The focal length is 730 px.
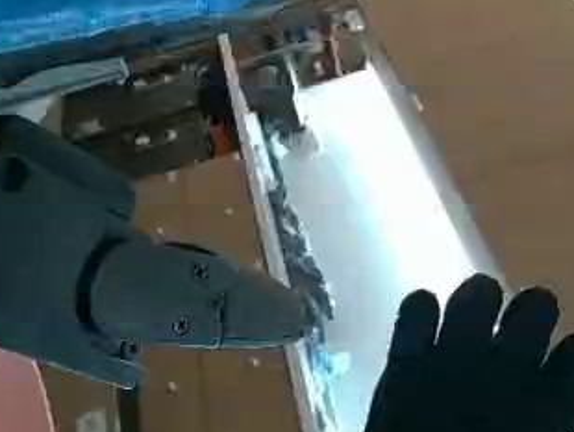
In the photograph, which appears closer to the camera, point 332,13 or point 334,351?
point 334,351

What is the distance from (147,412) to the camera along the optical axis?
2310 millimetres

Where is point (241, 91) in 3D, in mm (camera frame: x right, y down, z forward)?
(-216, -596, 3452)

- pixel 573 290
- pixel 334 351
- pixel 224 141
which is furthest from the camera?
pixel 224 141

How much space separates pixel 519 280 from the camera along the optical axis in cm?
223.2

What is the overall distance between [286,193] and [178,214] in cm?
55.2

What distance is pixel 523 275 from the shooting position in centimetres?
224.3

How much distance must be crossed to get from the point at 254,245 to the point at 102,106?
1.263 metres

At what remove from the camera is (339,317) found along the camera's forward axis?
283.1 cm

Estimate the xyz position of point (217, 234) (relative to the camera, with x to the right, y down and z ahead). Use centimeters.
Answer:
(-26.3, 6.6, 278.7)

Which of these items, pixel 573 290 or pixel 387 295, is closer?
pixel 573 290

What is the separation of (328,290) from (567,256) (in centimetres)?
98.4

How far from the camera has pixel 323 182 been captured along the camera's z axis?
3282mm

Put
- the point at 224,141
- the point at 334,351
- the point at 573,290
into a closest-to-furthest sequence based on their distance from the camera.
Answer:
the point at 573,290 < the point at 334,351 < the point at 224,141

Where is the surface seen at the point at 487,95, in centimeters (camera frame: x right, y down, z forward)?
(78.0, -46.8, 277.7)

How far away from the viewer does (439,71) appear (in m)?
2.937

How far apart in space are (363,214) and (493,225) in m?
0.816

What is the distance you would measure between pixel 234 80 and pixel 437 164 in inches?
48.78

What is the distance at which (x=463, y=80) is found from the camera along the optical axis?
286.2 centimetres

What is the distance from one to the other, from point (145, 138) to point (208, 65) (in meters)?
0.544

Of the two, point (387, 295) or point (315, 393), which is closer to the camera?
point (315, 393)

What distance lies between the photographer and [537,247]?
2.288 metres

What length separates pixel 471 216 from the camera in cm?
242.3
